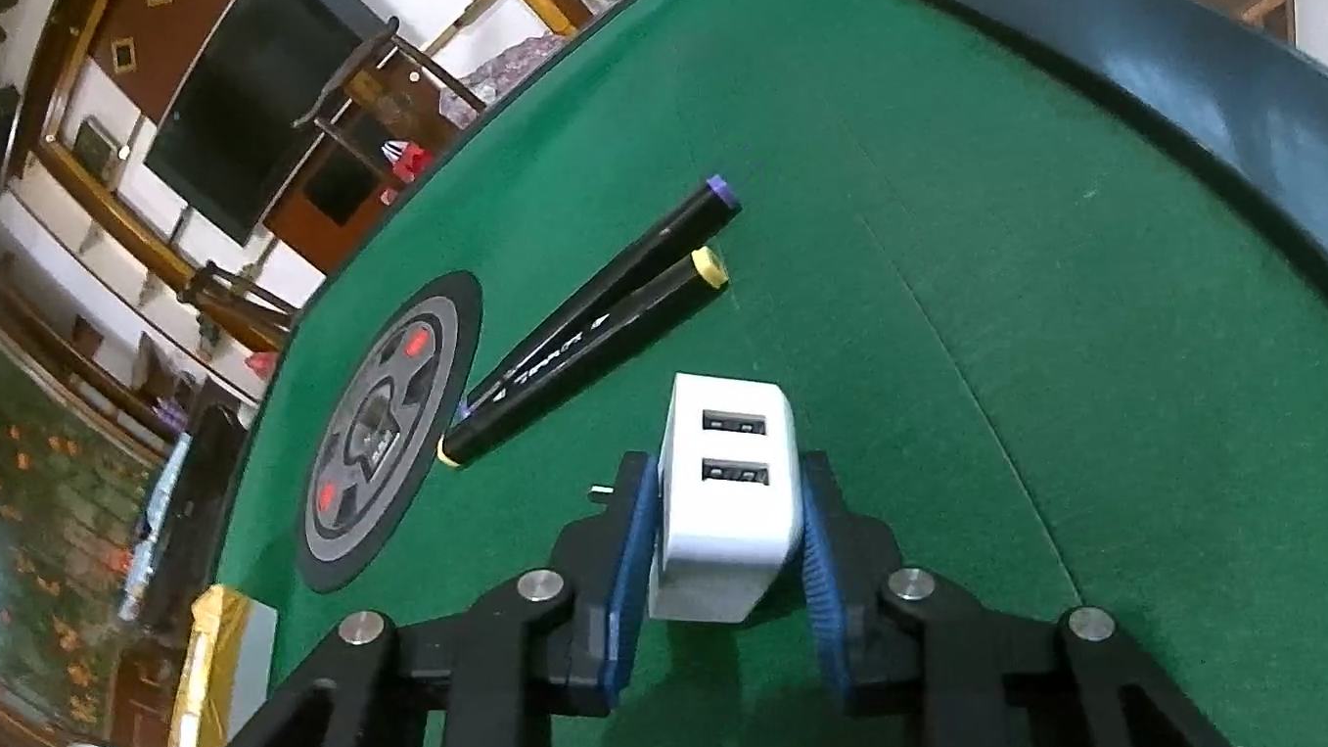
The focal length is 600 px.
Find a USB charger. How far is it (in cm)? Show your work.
Pixel: (724, 492)
Endpoints: (660, 496), (802, 507)
Apparent size = sqrt((802 - 660)^2 + (507 - 496)^2) = 142 px
Actual size ≈ 2.5 cm
Distance = focal length * actual size / apparent size = 600 * 2.5 / 142 = 10.6 cm
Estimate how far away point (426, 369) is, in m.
0.31
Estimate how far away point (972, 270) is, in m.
0.15
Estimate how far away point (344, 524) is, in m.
0.28
